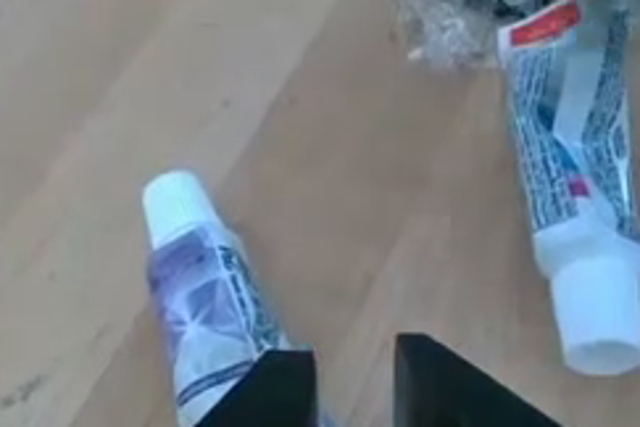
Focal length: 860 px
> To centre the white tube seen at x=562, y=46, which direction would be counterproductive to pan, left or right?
left
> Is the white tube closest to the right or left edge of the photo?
right
